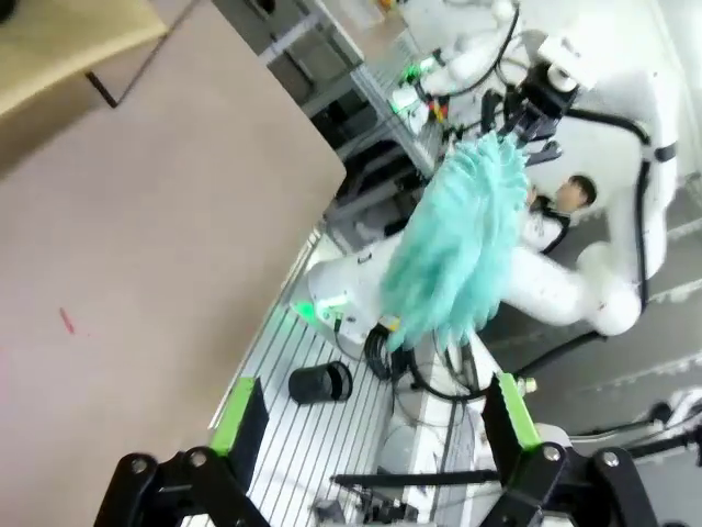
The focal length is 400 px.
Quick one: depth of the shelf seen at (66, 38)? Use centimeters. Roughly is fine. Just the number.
26
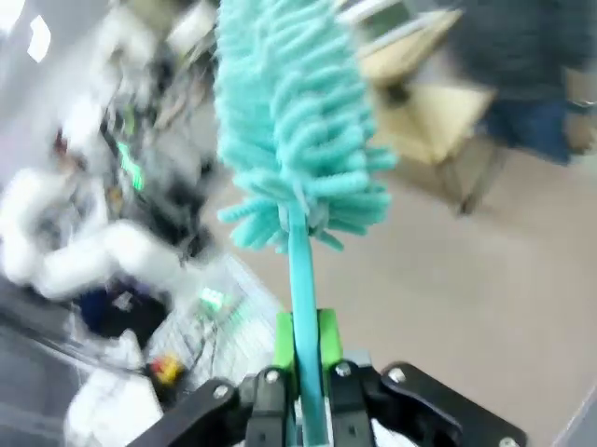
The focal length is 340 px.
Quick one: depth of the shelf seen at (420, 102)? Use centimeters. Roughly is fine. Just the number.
60
